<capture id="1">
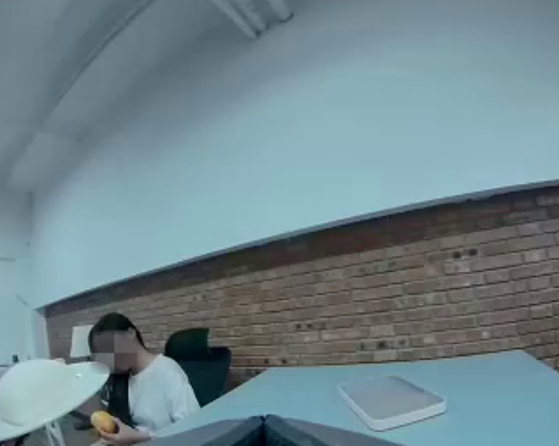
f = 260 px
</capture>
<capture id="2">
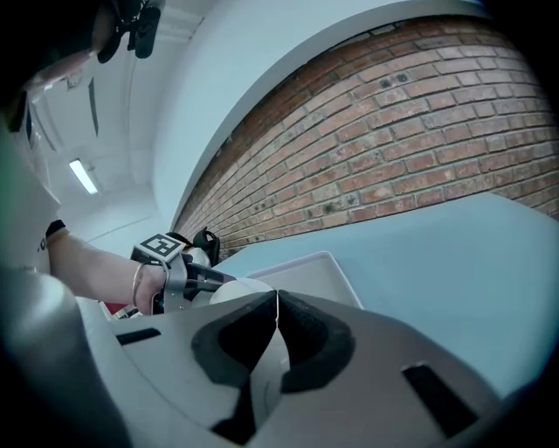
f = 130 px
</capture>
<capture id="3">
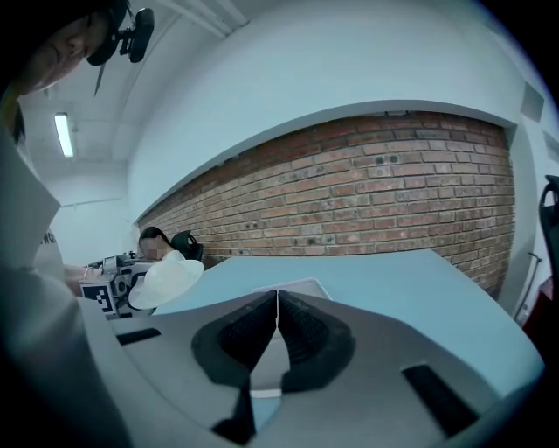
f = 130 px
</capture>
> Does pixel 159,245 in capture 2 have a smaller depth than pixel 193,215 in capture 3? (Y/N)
Y
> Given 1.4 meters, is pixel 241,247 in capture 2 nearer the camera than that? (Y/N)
Y
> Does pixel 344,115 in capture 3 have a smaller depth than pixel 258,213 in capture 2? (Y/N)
Y
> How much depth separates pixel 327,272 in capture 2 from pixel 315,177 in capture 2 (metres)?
0.28 meters
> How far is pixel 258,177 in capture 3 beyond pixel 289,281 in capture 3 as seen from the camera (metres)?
0.26 meters
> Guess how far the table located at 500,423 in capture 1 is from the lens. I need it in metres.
0.39 meters
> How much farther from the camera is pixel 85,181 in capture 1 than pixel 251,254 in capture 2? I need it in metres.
1.59 meters
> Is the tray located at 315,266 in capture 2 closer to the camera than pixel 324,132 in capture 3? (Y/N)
Y
